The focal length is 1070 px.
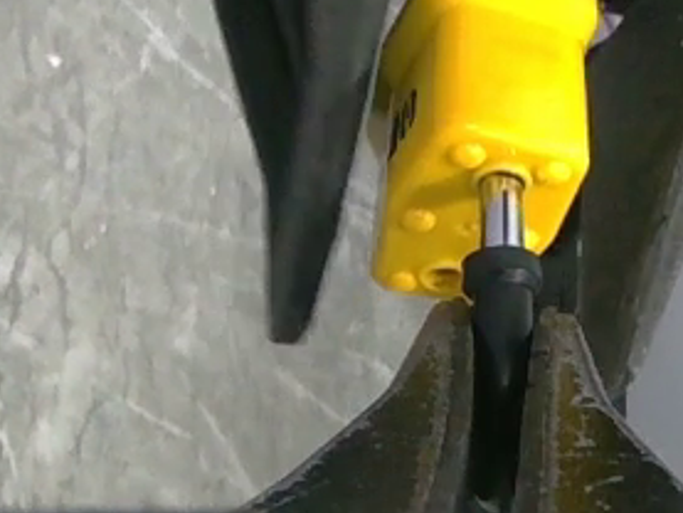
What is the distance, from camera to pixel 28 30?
19.67 inches

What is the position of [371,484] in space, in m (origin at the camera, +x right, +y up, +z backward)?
(0.003, -0.018, -0.087)

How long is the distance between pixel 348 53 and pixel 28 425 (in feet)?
1.063

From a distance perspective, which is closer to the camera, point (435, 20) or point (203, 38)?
point (435, 20)

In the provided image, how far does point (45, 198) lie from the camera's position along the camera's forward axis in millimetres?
475

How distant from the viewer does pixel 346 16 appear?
15.1 centimetres

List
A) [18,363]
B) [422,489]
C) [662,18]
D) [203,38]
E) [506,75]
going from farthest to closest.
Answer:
[203,38] → [18,363] → [662,18] → [506,75] → [422,489]

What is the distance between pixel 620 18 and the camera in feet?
0.681

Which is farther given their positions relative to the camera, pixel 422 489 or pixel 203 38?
pixel 203 38

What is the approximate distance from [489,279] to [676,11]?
0.227ft

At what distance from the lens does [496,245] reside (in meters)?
0.141

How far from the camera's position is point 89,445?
448 millimetres

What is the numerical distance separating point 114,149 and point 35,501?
156 mm

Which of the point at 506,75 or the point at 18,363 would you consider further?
the point at 18,363

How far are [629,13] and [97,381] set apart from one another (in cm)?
31.8

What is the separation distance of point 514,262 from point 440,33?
3.8cm

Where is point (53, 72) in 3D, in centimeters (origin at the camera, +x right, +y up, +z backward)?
(-12.2, 8.1, -49.7)

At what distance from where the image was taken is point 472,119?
141 millimetres

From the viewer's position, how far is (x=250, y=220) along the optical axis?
0.523 meters

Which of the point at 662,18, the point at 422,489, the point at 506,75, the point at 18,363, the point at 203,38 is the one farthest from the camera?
the point at 203,38

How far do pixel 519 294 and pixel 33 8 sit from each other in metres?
0.419

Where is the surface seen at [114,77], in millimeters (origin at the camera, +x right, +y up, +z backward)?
(-100, 82, -513)

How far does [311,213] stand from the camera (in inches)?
6.21
